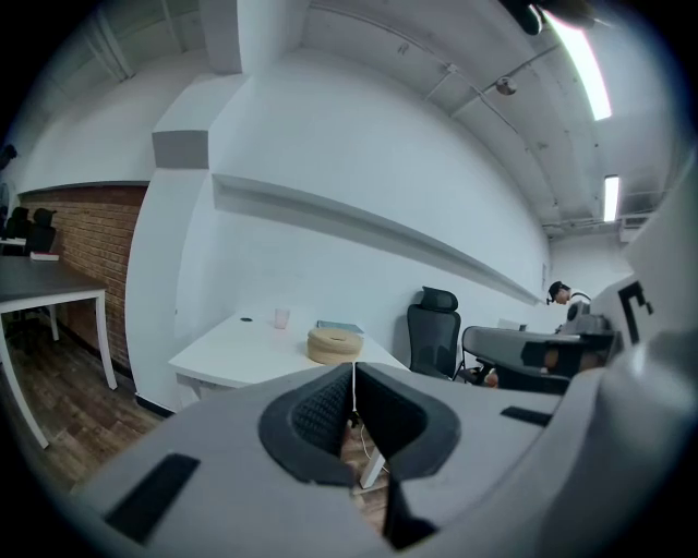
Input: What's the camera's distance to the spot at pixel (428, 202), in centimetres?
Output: 104.6 cm
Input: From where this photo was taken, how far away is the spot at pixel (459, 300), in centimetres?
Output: 140.0 cm
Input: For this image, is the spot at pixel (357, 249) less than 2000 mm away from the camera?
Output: yes
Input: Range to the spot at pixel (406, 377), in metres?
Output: 0.085 m
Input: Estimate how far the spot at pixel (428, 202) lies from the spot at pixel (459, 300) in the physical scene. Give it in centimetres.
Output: 96.4 cm
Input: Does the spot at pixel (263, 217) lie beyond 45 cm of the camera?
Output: yes
